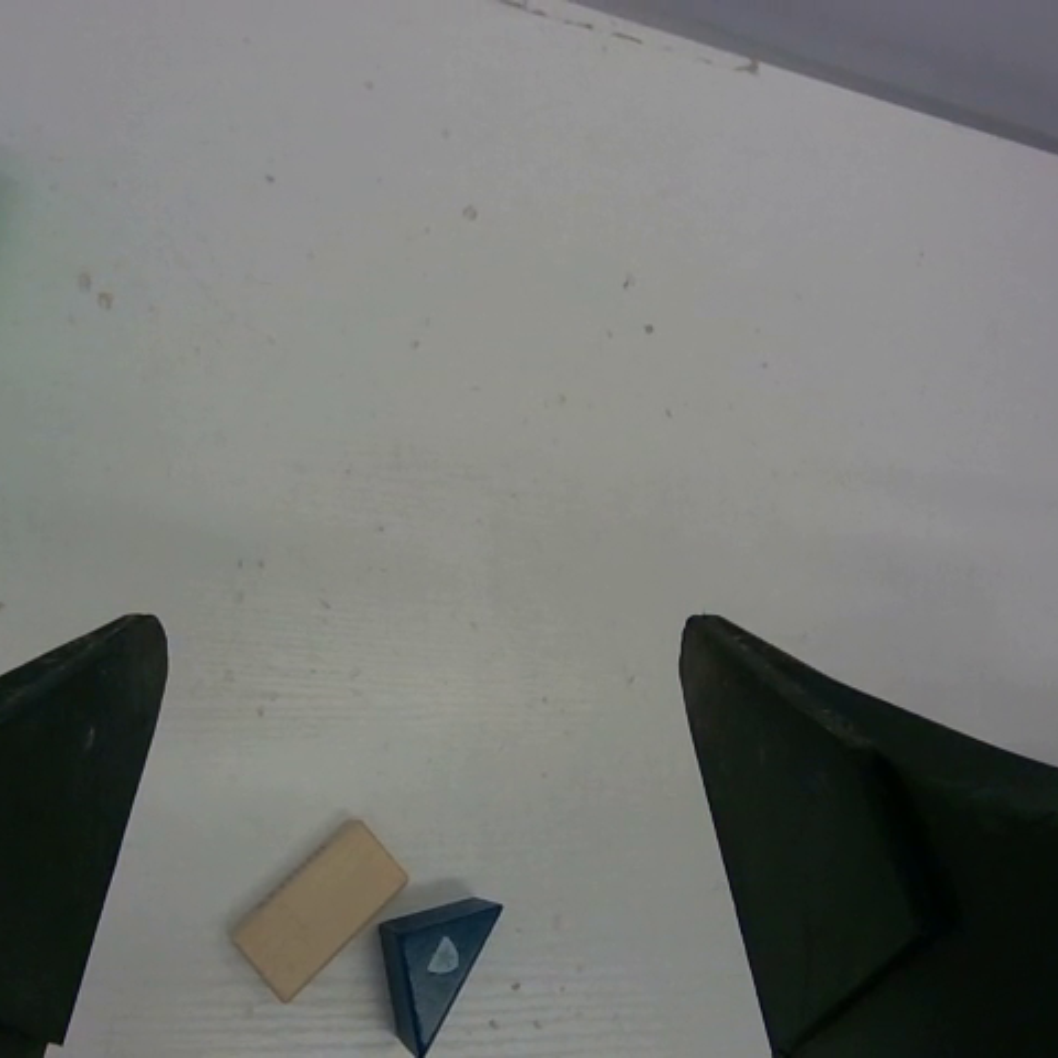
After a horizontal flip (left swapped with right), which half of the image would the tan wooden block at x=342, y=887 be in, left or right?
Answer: right
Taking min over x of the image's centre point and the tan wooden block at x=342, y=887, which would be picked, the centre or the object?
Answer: the object
